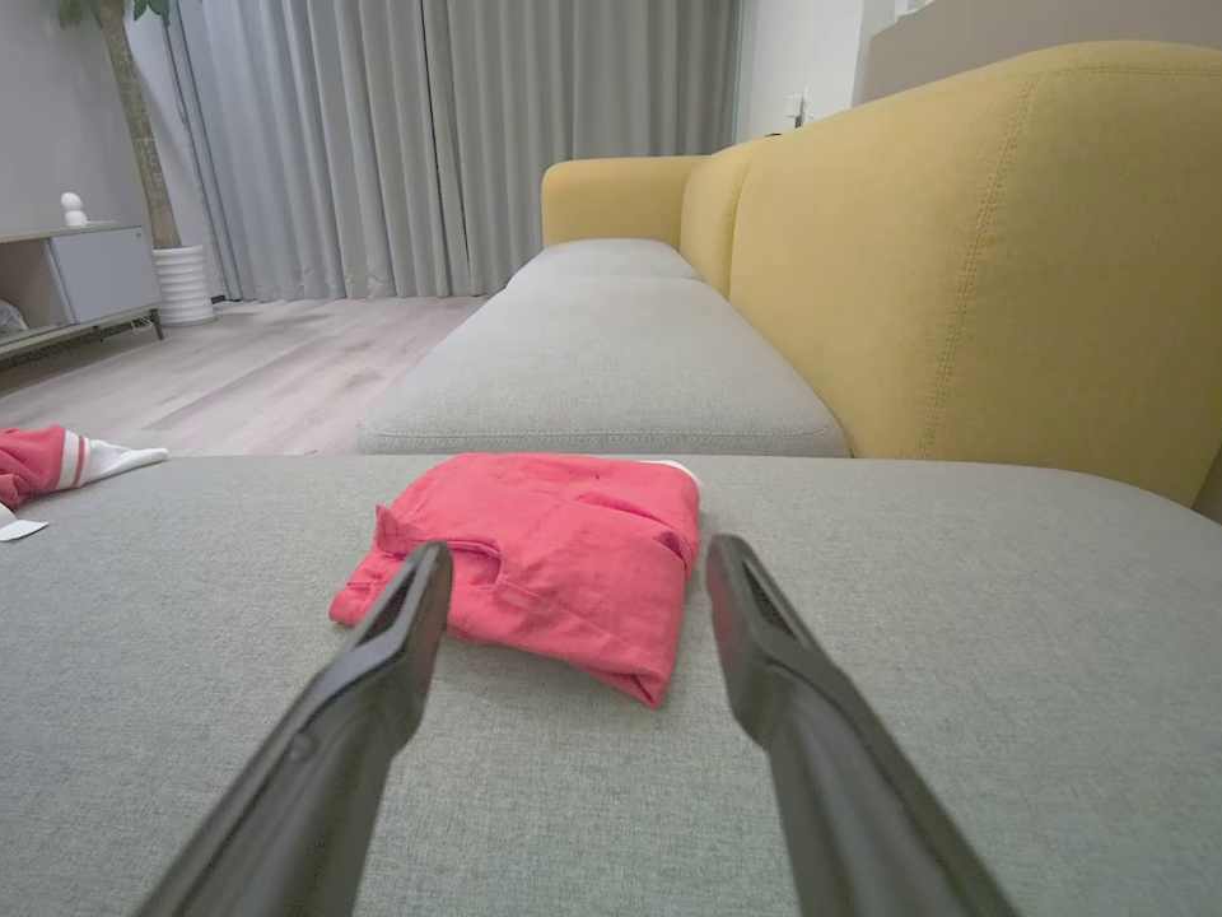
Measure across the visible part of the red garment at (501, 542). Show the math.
True size ≈ 14.8 cm
Edge pixels: (379, 510), (682, 591)
Size in the image = √((682 - 379)² + (591 - 510)²) = 314 px
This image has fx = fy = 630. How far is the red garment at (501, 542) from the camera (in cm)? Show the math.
Depth = focal length × true size / size in the image = 630 × 14.8 / 314 = 29.7 cm
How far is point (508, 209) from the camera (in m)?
3.580
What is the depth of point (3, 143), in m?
2.383
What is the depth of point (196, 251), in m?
3.105
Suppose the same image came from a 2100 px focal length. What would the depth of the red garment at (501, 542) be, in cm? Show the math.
Depth = focal length × true size / size in the image = 2100 × 14.8 / 314 = 99.0 cm
